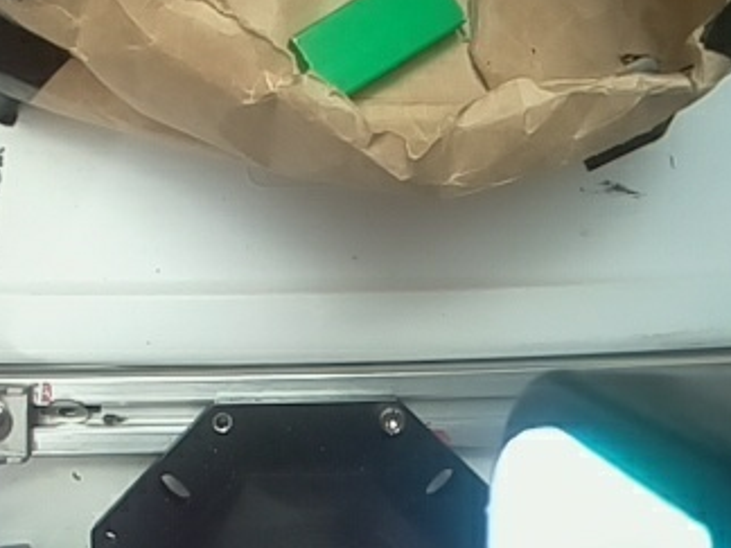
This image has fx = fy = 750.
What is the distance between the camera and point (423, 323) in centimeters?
28.6cm
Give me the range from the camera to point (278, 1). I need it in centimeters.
27.2cm
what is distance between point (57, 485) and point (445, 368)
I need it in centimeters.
14.9cm
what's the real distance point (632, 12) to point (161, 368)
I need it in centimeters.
22.3cm
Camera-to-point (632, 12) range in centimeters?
29.4cm
